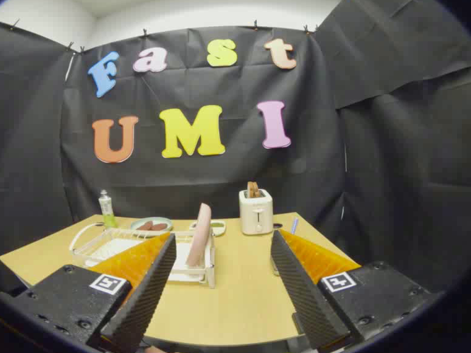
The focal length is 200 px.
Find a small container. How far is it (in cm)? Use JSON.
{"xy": [293, 226], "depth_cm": 68.1}
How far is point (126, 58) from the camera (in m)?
1.002
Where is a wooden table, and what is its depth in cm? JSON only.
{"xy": [230, 299], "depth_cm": 31.2}
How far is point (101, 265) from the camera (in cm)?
7.9
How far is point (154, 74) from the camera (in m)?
1.017
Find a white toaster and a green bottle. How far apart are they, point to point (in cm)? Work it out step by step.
White toaster: pixel (255, 211), depth ≈ 68.2 cm
Green bottle: pixel (108, 211), depth ≈ 73.3 cm
Offset in the image plane ≈ 63.4 cm
Depth offset = 73.3 - 68.2 = 5.1 cm
Distance = sqrt(offset in the image plane^2 + depth offset^2) = sqrt(63.4^2 + 5.1^2) = 63.6 cm
